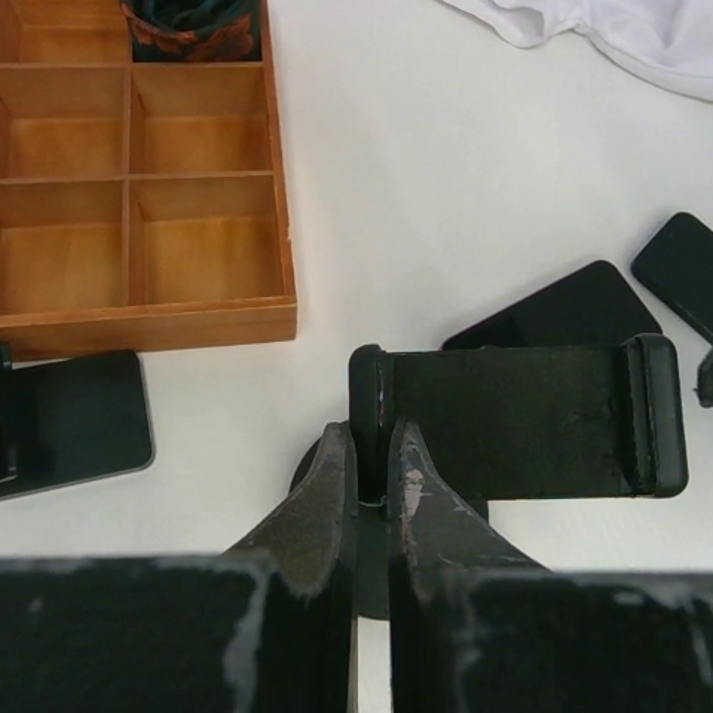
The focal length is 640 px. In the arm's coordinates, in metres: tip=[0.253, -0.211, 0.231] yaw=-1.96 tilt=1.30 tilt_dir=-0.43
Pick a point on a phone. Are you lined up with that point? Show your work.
Phone: pixel (556, 309)
Going straight down, the gripper lands at: (324, 555)
Offset right in the image ≈ 0.144 m
Offset up in the image ≈ 0.154 m
Image right, in the arm's axes = (cos(yaw), sin(yaw)) = (cos(-1.96), sin(-1.96)) = (-0.379, -0.925)
Image up, in the arm's axes = (-sin(yaw), cos(yaw)) = (0.925, -0.379)
Move = offset right · image right + offset up · image up = 0.144 · (-0.379, -0.925) + 0.154 · (0.925, -0.379) = (0.088, -0.192) m
Target = tip + move = (0.253, -0.211) + (0.088, -0.192) = (0.341, -0.403) m
Distance to move = √(0.088² + (-0.192)²) = 0.211 m
Lined up (within 0.02 m)? 0.211 ≥ 0.02, so no
